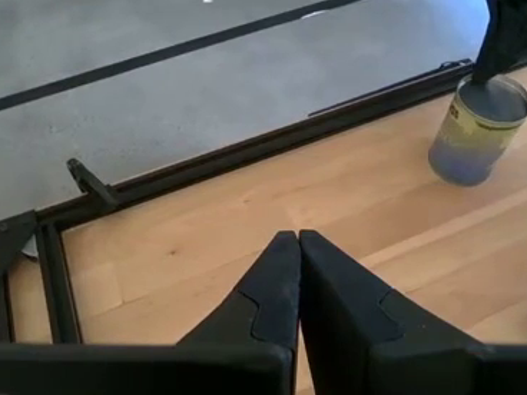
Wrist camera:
how much left or right till im lined up with the can at (491,103)
Tell me briefly.
Should be 21.8 centimetres to the right.
what's the forward distance to the can at (491,103) from the fingertips along the gripper's pointing direction
Tell me briefly.
33.5 centimetres forward.
